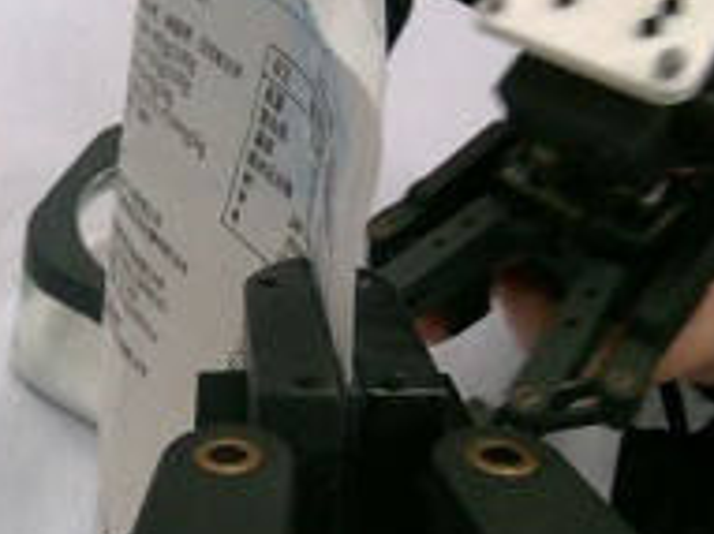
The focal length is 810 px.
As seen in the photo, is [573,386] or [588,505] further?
[573,386]

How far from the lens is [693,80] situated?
0.176 meters

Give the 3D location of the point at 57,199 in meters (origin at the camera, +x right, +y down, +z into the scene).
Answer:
(-0.093, -0.021, 0.244)

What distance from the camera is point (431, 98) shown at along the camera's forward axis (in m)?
0.498

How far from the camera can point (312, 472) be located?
8.1 centimetres

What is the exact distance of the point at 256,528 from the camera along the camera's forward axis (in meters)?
0.063

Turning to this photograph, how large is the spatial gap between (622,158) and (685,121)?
0.016 m

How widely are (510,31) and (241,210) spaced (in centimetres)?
11.3

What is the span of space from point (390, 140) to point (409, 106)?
0.118 ft

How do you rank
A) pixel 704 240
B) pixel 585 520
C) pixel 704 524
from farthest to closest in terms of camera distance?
1. pixel 704 524
2. pixel 704 240
3. pixel 585 520

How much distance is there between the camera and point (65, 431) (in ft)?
0.931

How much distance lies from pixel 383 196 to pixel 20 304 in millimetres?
215

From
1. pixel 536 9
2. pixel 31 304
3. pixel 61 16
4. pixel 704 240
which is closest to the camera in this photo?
pixel 536 9

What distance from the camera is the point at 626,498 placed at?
1.262 ft

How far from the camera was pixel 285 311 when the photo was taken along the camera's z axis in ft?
0.310

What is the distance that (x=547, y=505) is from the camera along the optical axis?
69mm

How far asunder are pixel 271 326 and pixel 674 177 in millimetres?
163

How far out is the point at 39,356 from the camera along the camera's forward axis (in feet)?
0.881

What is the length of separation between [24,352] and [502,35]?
0.617ft

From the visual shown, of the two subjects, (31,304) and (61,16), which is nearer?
(31,304)

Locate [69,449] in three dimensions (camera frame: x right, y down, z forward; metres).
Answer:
(-0.104, 0.066, 0.280)

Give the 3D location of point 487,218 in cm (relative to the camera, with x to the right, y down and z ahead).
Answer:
(3.6, -1.3, 24.2)

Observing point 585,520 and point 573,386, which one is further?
point 573,386
